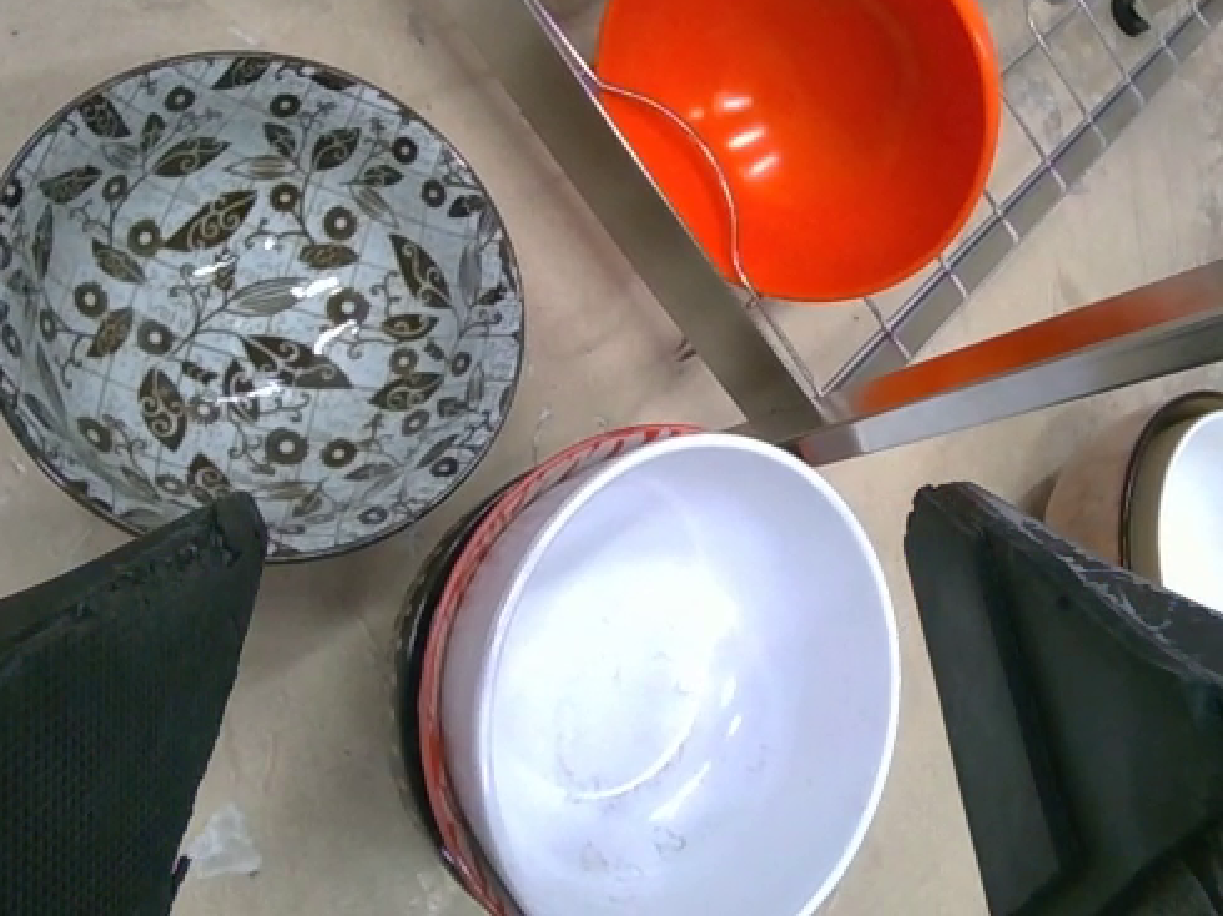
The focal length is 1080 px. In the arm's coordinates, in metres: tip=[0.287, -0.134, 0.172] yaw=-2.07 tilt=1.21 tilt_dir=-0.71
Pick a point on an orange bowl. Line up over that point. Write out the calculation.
Orange bowl: at (794, 28)
Spot straight below the gripper: (321, 591)
Offset right in the image ≈ 0.090 m
Offset up in the image ≈ 0.147 m
Image right, in the arm's axes = (cos(yaw), sin(yaw)) = (cos(-2.07), sin(-2.07)) = (-0.479, -0.878)
Image up, in the arm's axes = (-sin(yaw), cos(yaw)) = (0.878, -0.479)
Move = offset right × image right + offset up × image up = 0.090 × (-0.479, -0.878) + 0.147 × (0.878, -0.479) = (0.086, -0.149) m
Target = tip + move = (0.287, -0.134) + (0.086, -0.149) = (0.373, -0.283) m
Distance to move = √(0.086² + (-0.149)²) = 0.172 m
Already lined up (within 0.02 m)? 0.172 ≥ 0.02, so no
